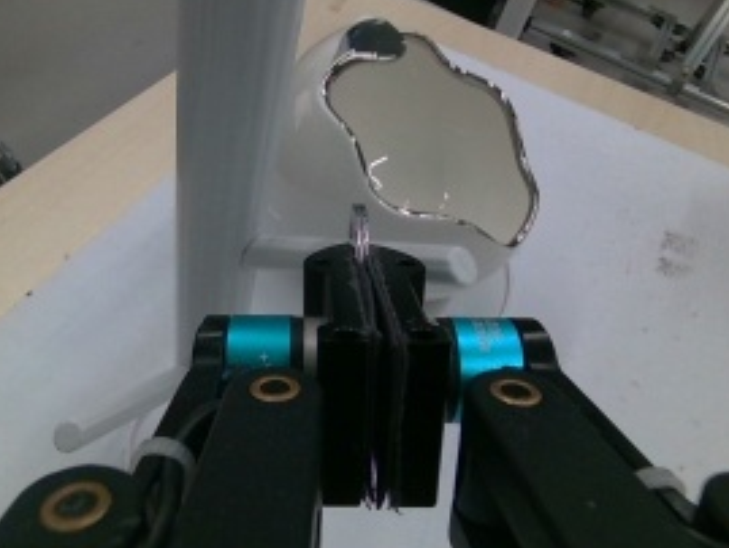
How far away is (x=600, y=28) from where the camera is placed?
2.314 meters

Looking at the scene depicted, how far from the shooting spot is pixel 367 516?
23.5 cm

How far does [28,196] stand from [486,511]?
0.310 m

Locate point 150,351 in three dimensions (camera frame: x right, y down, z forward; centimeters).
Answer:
(-9.4, 3.4, 24.8)

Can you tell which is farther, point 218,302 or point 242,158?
point 218,302

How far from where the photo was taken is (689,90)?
1.993 metres

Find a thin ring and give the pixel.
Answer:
(356, 231)

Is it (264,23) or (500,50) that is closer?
(264,23)

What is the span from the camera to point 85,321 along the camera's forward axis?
0.817ft

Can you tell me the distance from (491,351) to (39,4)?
1927mm

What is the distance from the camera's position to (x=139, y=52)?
1530mm

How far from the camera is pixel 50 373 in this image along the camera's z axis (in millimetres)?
230

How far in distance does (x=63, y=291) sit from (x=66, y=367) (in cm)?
4.1

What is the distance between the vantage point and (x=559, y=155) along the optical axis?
1.462 feet

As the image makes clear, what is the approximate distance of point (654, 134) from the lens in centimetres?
54.1

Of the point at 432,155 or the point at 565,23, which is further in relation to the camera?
the point at 565,23

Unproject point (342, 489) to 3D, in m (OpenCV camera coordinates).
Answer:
(-0.003, 0.030, 0.083)

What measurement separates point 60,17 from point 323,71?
169.4 cm
